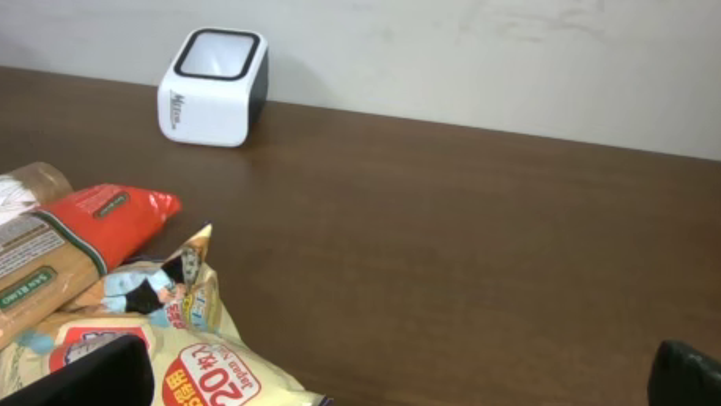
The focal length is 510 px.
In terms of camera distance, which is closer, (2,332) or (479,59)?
(2,332)

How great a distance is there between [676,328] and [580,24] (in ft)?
1.136

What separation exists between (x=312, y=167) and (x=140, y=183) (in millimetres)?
155

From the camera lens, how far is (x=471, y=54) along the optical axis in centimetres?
57.8

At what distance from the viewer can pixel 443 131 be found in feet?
1.997

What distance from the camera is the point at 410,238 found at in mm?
418

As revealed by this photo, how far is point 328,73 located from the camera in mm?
620

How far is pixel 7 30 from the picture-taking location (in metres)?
0.665

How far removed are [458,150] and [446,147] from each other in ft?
0.050

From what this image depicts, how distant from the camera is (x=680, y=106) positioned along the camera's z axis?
22.27 inches

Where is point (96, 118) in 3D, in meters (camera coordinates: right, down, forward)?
(-0.288, -0.093, 0.576)

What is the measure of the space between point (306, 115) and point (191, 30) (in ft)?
0.570

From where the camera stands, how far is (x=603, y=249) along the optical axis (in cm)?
42.0

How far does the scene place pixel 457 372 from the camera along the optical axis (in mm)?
307

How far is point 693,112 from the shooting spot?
0.568 m

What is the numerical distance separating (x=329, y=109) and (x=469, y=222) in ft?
0.902

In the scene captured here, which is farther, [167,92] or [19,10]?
[19,10]

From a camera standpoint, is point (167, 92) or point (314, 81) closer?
point (167, 92)

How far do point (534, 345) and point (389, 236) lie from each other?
14.3cm

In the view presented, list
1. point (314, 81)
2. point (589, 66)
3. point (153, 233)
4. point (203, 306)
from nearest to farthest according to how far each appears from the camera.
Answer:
point (203, 306), point (153, 233), point (589, 66), point (314, 81)

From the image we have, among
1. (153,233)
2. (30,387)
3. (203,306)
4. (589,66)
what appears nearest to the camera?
(30,387)

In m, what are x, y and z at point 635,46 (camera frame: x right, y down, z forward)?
(0.307, -0.175, 0.540)

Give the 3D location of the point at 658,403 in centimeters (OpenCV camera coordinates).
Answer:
(5.4, 3.6, 9.0)
